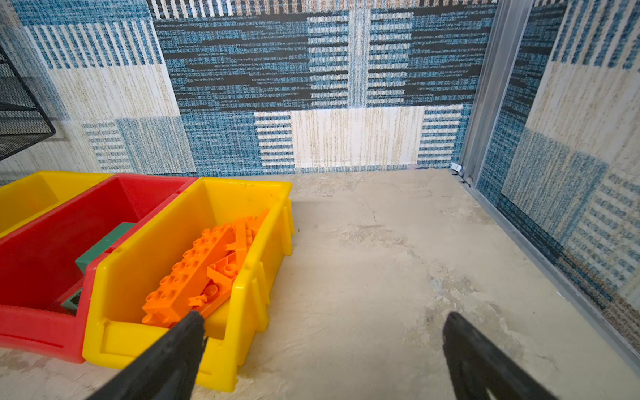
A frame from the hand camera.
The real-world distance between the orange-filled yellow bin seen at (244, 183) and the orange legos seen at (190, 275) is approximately 10.7 centimeters.
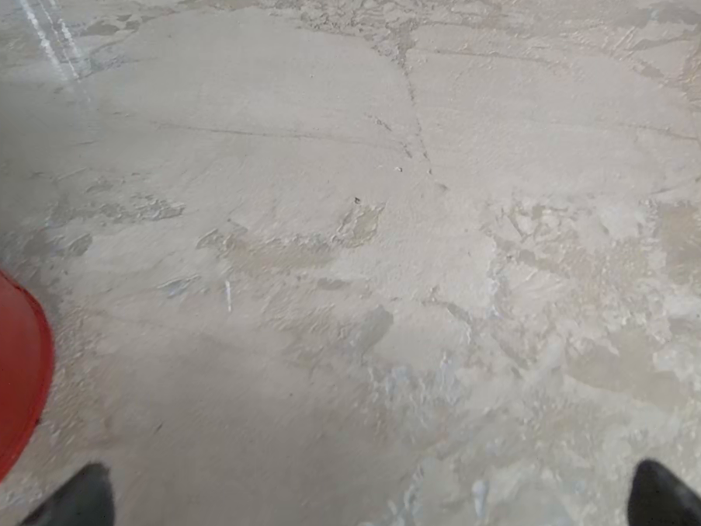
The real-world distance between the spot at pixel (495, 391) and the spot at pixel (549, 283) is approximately 4.7 centimeters.
